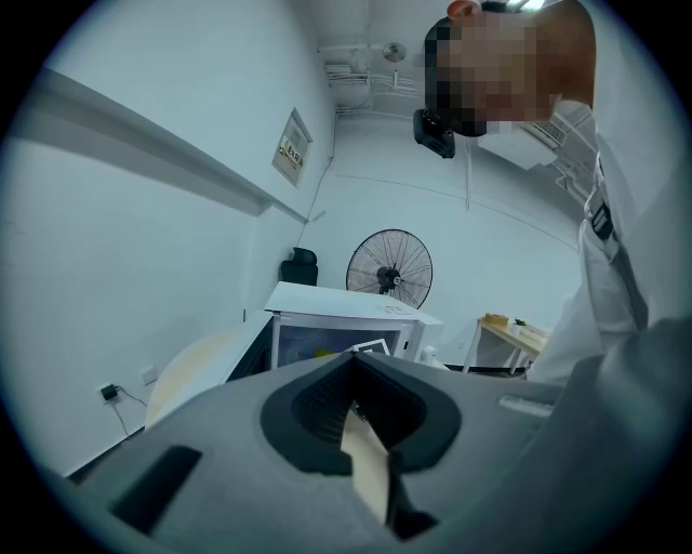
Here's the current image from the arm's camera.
distance from camera to the spot at (290, 133)?
1031 mm
Am I right that the spot at (225, 143) is closer to the camera than the spot at (242, 140), or not? Yes or no?
yes
Is it the spot at (421, 330) or the spot at (400, 198) that's farther from the camera?
the spot at (400, 198)
How far is the spot at (324, 266) from where the picture was taken?
1833 mm
